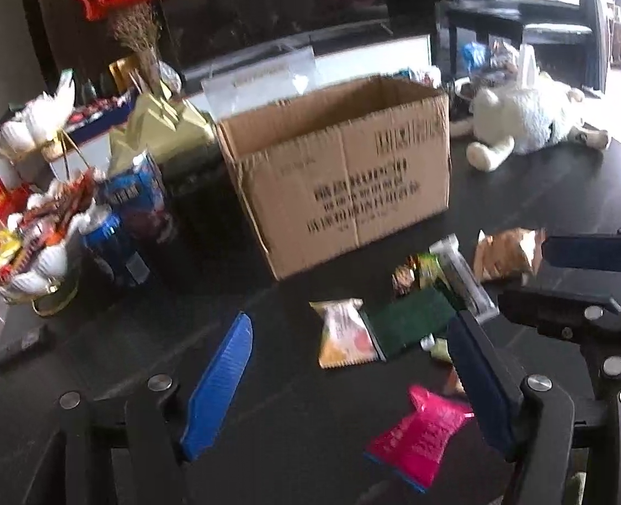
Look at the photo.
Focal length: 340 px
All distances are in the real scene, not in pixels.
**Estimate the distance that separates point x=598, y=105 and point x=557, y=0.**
71.0 centimetres

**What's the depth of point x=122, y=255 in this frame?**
38.7 centimetres

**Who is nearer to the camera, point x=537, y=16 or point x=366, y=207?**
Point x=366, y=207

